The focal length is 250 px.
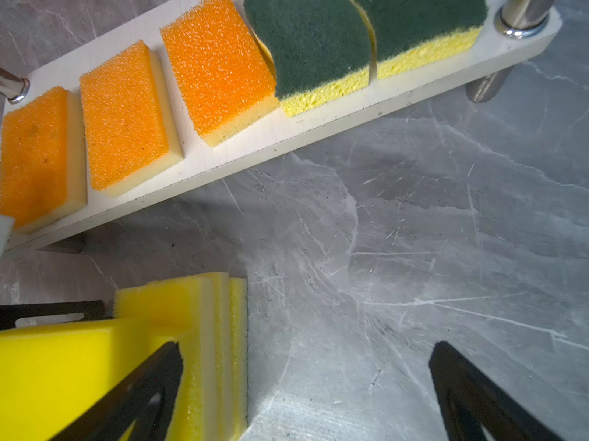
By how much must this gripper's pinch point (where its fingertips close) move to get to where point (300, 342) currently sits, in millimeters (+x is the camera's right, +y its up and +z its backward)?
(-1, -49, -120)

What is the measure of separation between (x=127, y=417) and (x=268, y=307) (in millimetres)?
161

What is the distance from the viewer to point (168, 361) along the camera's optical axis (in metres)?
0.09

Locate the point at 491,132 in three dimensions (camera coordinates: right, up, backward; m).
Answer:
(0.174, 0.072, -0.206)

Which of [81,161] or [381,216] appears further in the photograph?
[81,161]

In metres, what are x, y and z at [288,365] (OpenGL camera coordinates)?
(-0.004, -0.115, -0.214)

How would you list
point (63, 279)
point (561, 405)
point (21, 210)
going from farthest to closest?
point (63, 279), point (21, 210), point (561, 405)

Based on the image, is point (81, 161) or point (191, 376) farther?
point (81, 161)

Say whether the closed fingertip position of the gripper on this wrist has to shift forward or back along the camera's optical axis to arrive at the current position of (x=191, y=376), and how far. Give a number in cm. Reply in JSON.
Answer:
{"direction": "forward", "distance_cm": 6.6}

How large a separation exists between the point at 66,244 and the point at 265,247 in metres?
0.23

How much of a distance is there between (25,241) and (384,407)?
338mm

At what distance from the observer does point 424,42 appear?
0.494 ft

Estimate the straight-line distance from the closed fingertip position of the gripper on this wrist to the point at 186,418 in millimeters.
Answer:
115

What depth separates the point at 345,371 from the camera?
7.90 inches

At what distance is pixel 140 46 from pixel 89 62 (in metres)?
0.10

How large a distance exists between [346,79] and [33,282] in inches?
16.27

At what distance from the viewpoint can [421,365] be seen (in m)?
0.19

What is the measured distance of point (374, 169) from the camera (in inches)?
9.02

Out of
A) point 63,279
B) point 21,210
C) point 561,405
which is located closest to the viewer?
point 561,405

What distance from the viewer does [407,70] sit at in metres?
0.17

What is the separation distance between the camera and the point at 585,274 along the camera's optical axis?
0.17 meters

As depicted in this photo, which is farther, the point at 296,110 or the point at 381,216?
the point at 381,216

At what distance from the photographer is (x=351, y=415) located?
0.633ft

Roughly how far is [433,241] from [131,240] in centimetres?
31.4

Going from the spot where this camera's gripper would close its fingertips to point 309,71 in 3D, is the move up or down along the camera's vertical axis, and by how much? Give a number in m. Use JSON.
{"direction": "up", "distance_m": 0.143}

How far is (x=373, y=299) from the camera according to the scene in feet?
0.68

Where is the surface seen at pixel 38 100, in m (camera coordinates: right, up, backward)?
(-0.242, 0.106, -0.249)
